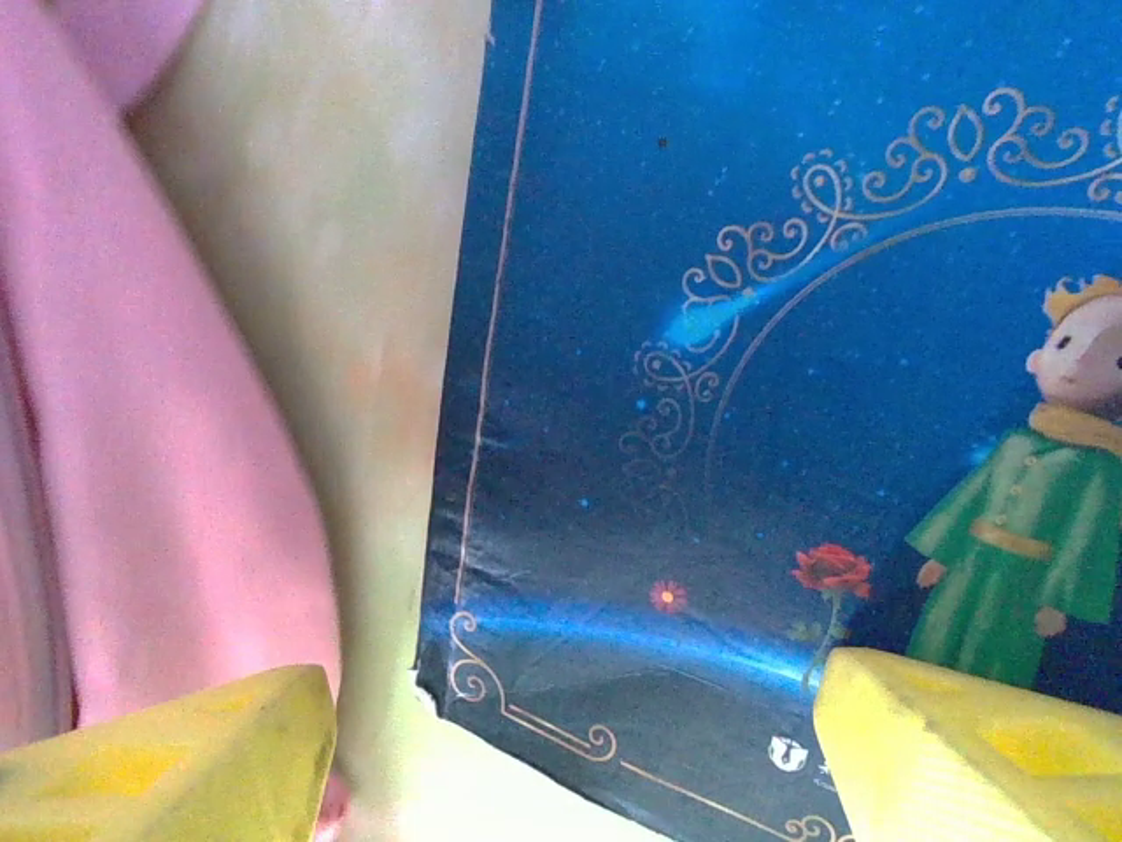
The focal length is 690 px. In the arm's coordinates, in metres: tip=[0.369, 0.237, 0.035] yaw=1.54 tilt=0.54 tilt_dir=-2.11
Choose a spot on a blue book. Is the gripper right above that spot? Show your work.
Blue book: pixel (737, 351)
Where the gripper would land: (627, 635)
Offset right in the image ≈ 0.017 m
Offset up in the image ≈ 0.045 m
Image right, in the arm's axes = (cos(yaw), sin(yaw)) = (cos(1.54), sin(1.54)) = (0.031, 1.000)
Image up, in the arm's axes = (-sin(yaw), cos(yaw)) = (-1.000, 0.031)
Move = offset right × image right + offset up × image up = 0.017 × (0.031, 1.000) + 0.045 × (-1.000, 0.031) = (-0.044, 0.018) m
Target = tip + move = (0.369, 0.237) + (-0.044, 0.018) = (0.325, 0.255) m
Distance to move = √((-0.044)² + 0.018²) = 0.048 m
Lined up (within 0.02 m)? 0.048 ≥ 0.02, so no
